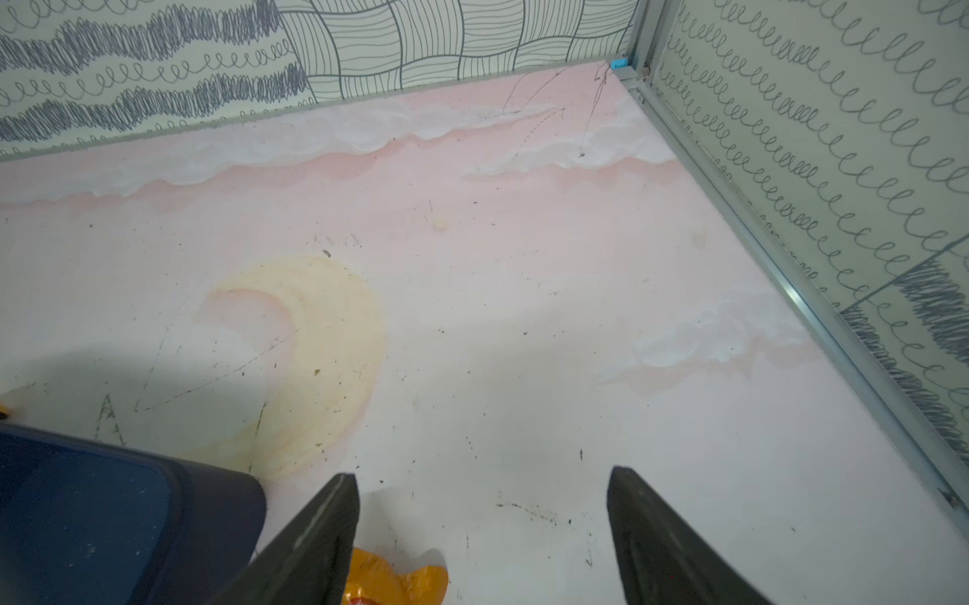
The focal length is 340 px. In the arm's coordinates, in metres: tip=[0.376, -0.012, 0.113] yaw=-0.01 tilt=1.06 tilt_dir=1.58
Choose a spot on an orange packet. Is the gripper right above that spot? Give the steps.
Orange packet: at (399, 581)
Spot straight below the gripper: (485, 516)
Offset right in the image ≈ -0.041 m
Offset up in the image ≈ -0.025 m
Image right, in the arm's axes = (cos(yaw), sin(yaw)) = (cos(-0.01), sin(-0.01)) = (1.000, -0.010)
Image up, in the arm's axes = (-sin(yaw), cos(yaw)) = (0.010, 1.000)
Move = offset right × image right + offset up × image up = -0.041 × (1.000, -0.010) + (-0.025) × (0.010, 1.000) = (-0.041, -0.025) m
Target = tip + move = (0.376, -0.012) + (-0.041, -0.025) = (0.335, -0.037) m
Distance to move = √((-0.041)² + (-0.025)²) = 0.048 m
Lined up (within 0.02 m)? 0.048 ≥ 0.02, so no
